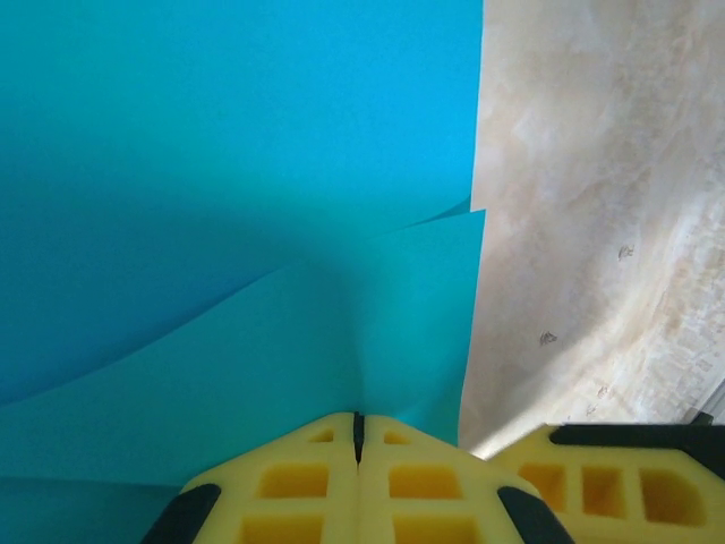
(1) What's the range from the camera to the spot at pixel (685, 406)?
a. 234 millimetres
b. 154 millimetres
c. 356 millimetres
Solution: c
(2) Which one is closer to the lens, the spot at pixel (231, 217) or the spot at pixel (689, 192), in this image?
a. the spot at pixel (231, 217)
b. the spot at pixel (689, 192)
Solution: a
(3) What is the depth value of the spot at pixel (339, 465)?
a. 70 millimetres
b. 132 millimetres
c. 471 millimetres
d. 249 millimetres
Solution: a
(4) what's the real distance the spot at pixel (26, 187) to the spot at pixel (685, 406)
a. 159 millimetres
b. 447 millimetres
c. 266 millimetres
d. 95 millimetres
Solution: b
(5) Less than 60 millimetres from the camera: is that where the spot at pixel (26, 187) is?
a. Yes
b. No
Solution: a
(6) I need the actual distance from the spot at pixel (231, 217) to the spot at pixel (103, 432), not the on-screen one.
a. 17 millimetres
b. 8 millimetres
c. 34 millimetres
d. 71 millimetres
Solution: c
